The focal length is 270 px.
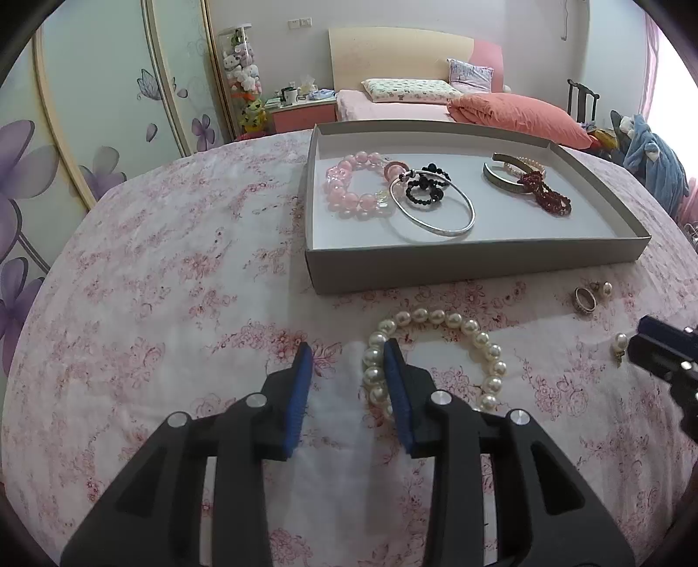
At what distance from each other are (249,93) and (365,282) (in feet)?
6.823

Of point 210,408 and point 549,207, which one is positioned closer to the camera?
point 210,408

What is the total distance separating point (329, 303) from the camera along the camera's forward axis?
0.490 feet

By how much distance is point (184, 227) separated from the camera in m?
0.210

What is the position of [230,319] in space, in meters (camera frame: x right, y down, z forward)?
(-0.069, 0.020, 0.146)

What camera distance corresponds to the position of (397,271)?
140 mm

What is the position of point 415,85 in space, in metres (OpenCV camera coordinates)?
(0.473, -1.393, 1.449)

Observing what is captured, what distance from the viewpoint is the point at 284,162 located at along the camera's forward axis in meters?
0.270

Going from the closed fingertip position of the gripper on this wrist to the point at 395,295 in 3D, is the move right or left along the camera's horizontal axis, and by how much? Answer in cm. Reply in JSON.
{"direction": "right", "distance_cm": 2.7}

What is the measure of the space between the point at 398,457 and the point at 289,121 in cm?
198.7

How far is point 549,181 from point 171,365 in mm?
399

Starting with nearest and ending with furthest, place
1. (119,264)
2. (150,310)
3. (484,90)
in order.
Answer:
(150,310)
(119,264)
(484,90)

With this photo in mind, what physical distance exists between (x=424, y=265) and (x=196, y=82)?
1.934 metres

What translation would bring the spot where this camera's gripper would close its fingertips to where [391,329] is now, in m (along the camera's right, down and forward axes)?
(0.022, -0.012, 0.005)

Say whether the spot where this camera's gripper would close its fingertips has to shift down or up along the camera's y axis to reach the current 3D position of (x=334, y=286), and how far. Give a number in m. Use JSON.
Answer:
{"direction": "up", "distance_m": 0.034}

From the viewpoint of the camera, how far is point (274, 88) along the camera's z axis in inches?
64.54

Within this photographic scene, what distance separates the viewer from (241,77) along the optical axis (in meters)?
1.370

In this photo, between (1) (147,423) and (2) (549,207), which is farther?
(2) (549,207)

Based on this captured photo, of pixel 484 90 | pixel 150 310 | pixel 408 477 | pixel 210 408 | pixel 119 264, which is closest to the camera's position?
pixel 408 477

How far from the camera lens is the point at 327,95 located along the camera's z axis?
1.567 m

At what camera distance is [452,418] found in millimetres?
66

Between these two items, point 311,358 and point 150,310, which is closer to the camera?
point 311,358

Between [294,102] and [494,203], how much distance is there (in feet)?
6.129

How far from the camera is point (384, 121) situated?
0.840 feet

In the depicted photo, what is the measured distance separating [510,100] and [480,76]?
1013 mm

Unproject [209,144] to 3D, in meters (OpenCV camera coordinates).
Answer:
(-0.937, -0.948, 1.451)

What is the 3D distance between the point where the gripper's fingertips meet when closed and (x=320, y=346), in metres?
0.014
